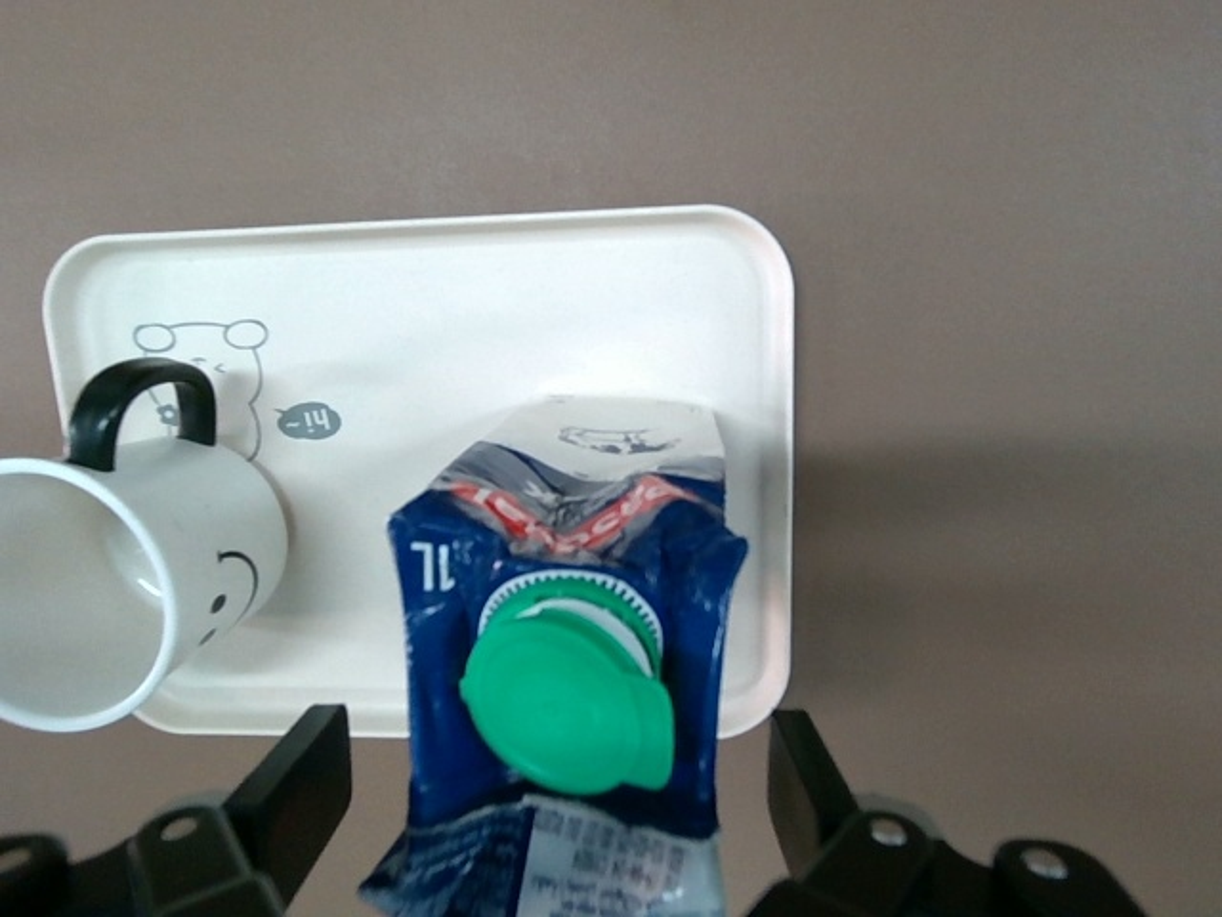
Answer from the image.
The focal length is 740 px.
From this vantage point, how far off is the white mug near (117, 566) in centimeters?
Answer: 31.6
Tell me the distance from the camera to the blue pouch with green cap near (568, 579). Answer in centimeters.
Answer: 11.8
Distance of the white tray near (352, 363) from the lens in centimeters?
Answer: 31.1
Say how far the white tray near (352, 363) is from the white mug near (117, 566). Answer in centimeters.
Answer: 13.6
